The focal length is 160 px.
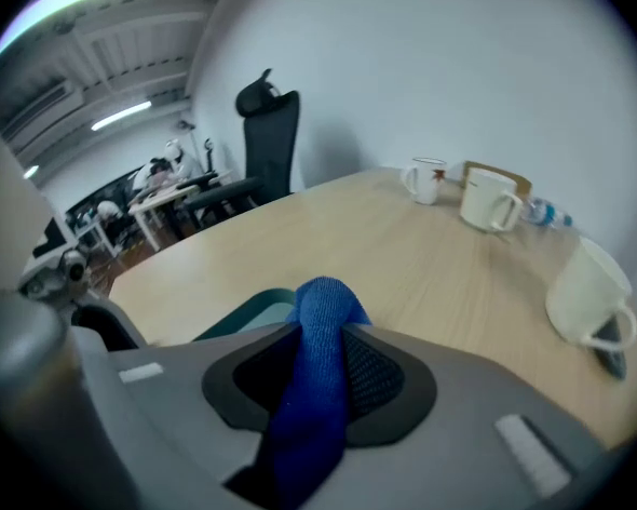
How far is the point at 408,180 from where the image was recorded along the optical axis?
301 millimetres

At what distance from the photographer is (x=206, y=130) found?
2.01 m

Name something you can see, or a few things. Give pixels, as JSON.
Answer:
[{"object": "mugs", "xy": [488, 205]}]

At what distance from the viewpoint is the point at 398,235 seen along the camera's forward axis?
235 millimetres

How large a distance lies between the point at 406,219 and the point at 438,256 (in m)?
0.10

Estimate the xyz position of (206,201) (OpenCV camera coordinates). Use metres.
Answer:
(-0.301, -0.139, 0.376)

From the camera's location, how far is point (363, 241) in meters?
0.23

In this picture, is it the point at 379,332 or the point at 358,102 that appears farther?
the point at 358,102

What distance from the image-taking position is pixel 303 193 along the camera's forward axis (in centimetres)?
42.6

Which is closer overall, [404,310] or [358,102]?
[404,310]

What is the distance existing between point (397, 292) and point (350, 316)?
7.6 centimetres

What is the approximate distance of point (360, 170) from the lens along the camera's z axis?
75.6 centimetres

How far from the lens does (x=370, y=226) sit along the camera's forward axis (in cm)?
26.3

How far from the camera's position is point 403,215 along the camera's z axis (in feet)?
0.92

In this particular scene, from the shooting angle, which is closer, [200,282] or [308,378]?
[308,378]

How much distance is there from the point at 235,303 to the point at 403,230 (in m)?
0.26

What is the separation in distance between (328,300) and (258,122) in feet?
3.00

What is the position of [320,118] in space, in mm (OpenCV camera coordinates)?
(4, -758, 732)
